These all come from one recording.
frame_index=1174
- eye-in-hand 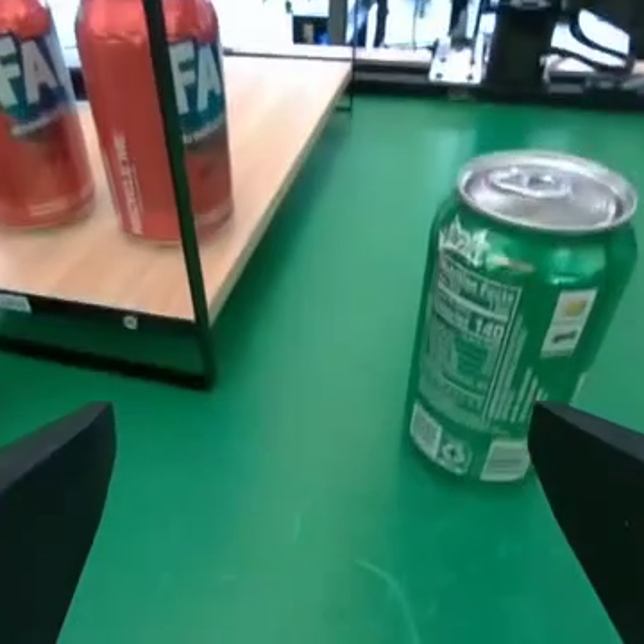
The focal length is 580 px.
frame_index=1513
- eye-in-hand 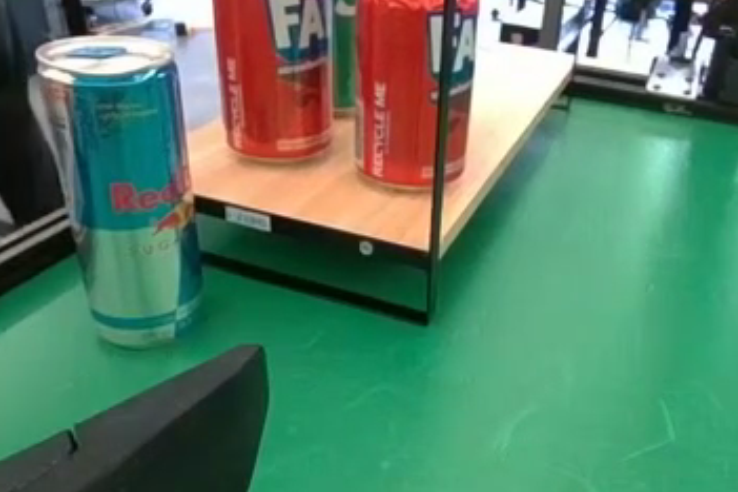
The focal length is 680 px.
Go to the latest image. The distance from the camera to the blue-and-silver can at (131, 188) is 28.7 cm.
